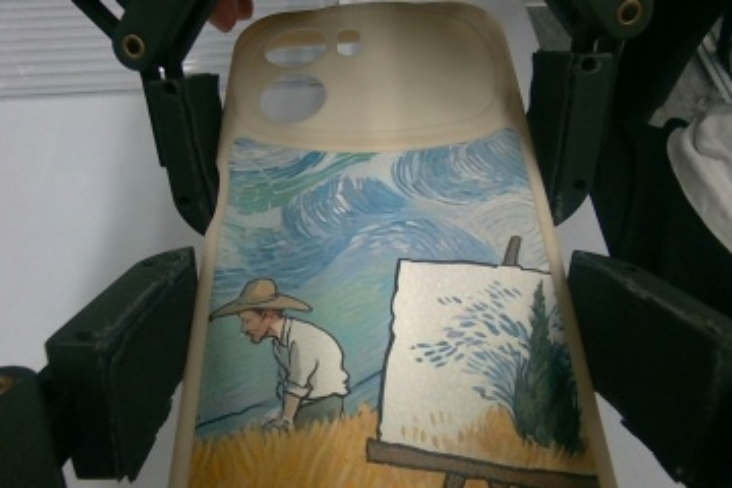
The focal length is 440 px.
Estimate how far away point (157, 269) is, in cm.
7.8
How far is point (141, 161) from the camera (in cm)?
23.7
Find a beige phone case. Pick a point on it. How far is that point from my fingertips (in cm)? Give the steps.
Where the fingertips would meet: pixel (379, 273), depth: about 11.4 cm
Beige phone case: pixel (381, 375), depth: about 7.5 cm
Forward = object depth - fingertip depth = 7.5 - 11.4 = -3.9 cm
Right of the fingertips: about -0.3 cm
Down from the fingertips: about 1.5 cm
Straight-line distance = sqrt(forward^2 + right^2 + down^2) = sqrt((-3.9)^2 + (-0.3)^2 + 1.5^2) = 4.2 cm
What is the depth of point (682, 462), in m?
0.060
